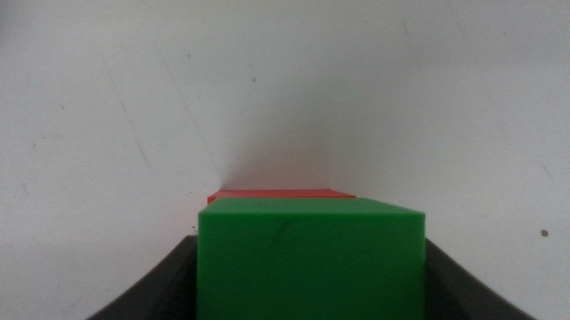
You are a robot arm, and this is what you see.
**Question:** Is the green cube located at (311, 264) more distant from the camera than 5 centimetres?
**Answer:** Yes

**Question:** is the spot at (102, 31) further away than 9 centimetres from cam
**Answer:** Yes

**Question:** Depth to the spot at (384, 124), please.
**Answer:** 19.5 centimetres

